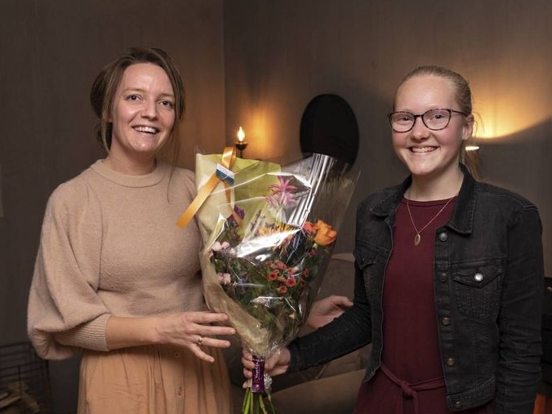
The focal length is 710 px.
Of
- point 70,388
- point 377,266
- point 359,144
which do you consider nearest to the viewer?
point 377,266

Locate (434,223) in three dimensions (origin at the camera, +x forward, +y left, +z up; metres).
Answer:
(1.53, -0.34, -0.04)

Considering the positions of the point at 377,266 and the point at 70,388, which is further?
the point at 70,388

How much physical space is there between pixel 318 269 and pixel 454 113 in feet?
1.46

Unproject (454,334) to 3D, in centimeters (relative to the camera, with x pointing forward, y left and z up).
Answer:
(148, -37, -26)

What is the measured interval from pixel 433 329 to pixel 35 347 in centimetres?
99

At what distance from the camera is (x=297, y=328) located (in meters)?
1.63

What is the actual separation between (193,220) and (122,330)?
0.33m

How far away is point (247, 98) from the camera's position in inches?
193

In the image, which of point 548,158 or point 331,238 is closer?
point 331,238

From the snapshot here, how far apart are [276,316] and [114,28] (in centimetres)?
353

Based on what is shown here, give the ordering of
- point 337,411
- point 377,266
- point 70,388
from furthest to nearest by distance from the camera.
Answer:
point 70,388
point 337,411
point 377,266

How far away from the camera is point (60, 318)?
5.51ft

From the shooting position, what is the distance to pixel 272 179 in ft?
5.28

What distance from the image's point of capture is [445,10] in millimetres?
3322

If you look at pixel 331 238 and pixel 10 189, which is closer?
pixel 331 238

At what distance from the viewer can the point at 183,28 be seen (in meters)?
4.92

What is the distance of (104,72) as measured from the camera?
1.77 metres

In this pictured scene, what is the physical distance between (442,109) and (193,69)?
3741 mm

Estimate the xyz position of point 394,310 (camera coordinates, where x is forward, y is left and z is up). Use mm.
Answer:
(1573, -263, -229)

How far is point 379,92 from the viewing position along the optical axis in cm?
373

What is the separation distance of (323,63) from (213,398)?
8.84ft

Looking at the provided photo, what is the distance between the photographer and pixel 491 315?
147cm
